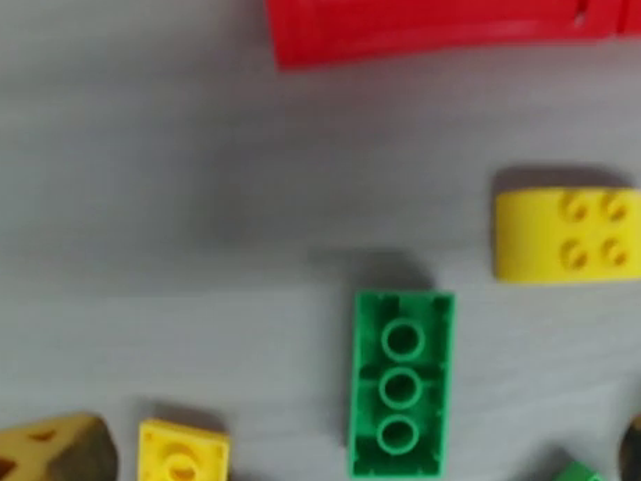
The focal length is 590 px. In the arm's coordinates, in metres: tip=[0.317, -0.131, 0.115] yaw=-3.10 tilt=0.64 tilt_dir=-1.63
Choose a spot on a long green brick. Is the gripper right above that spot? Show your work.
Long green brick: at (403, 381)
Going straight down, the gripper lands at: (336, 364)
Gap right in the image: about 0.022 m
Gap up in the image: about -0.004 m
Image right, in the arm's axes = (cos(yaw), sin(yaw)) = (cos(-3.10), sin(-3.10)) = (-0.999, -0.042)
Image up, in the arm's axes = (-sin(yaw), cos(yaw)) = (0.042, -0.999)
Move = gap right * image right + gap up * image up = 0.022 * (-0.999, -0.042) + (-0.004) * (0.042, -0.999) = (-0.022, 0.003) m
New position = tip + move = (0.317, -0.131) + (-0.022, 0.003) = (0.295, -0.128) m
Length of the move = sqrt((-0.022)^2 + 0.003^2) = 0.022 m
Lined up (within 0.02 m)? 0.022 >= 0.02, so no
